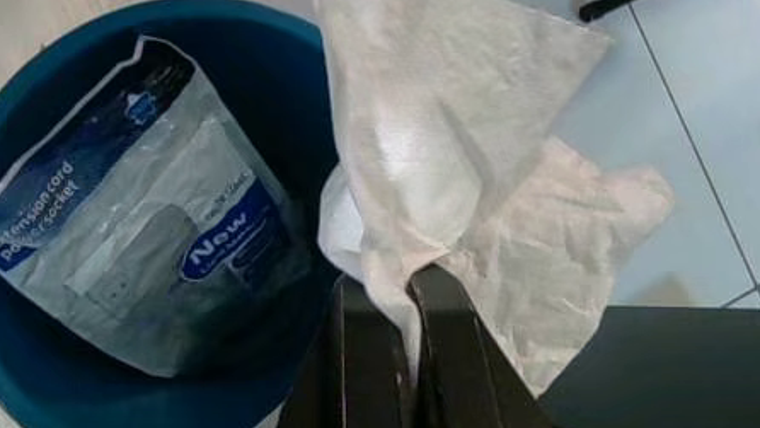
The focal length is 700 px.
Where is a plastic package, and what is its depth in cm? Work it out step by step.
Pixel: (142, 222)
Endpoints: (72, 327), (245, 134)
Span in the image = √((245 − 72)² + (327 − 134)²) = 259 px
Real span ≈ 18.0 cm
Depth = focal length × real span / span in the image = 700 × 18.0 / 259 = 48.6 cm
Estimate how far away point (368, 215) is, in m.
0.095
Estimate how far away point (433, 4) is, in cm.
11.0
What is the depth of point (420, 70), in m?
0.107
